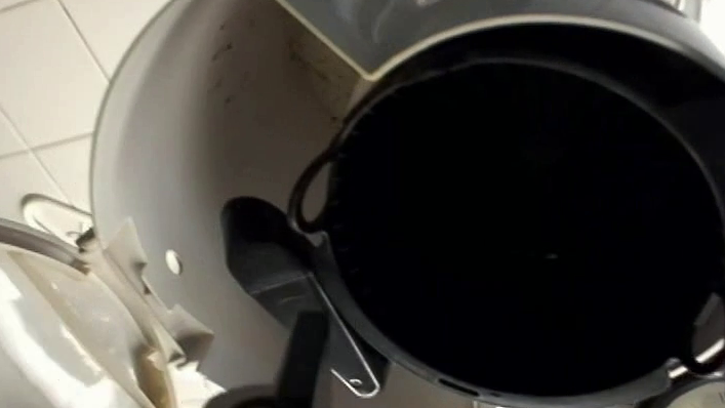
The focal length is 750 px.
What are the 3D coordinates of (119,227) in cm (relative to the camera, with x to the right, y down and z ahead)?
(-8.1, 0.8, 25.6)

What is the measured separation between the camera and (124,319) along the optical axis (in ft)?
0.953

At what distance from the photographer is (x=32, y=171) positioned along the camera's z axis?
2.224 feet

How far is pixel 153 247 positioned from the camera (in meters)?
0.269

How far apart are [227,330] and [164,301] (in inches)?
1.27

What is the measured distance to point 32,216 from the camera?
707 mm

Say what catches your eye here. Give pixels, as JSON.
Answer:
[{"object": "round black filter basket", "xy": [531, 229]}]

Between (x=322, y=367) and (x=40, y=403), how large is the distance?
0.188 metres

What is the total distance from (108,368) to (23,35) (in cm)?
39.3

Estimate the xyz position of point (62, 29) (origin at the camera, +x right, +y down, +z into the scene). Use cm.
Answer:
(-22.5, -13.0, 58.3)

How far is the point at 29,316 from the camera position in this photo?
10.72 inches

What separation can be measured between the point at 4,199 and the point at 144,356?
0.479 meters

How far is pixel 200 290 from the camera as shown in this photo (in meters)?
0.289

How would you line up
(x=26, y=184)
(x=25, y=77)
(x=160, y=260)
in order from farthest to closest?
(x=26, y=184), (x=25, y=77), (x=160, y=260)

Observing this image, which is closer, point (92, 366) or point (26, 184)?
point (92, 366)

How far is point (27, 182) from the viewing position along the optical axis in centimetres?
68.8

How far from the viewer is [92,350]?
0.939 ft
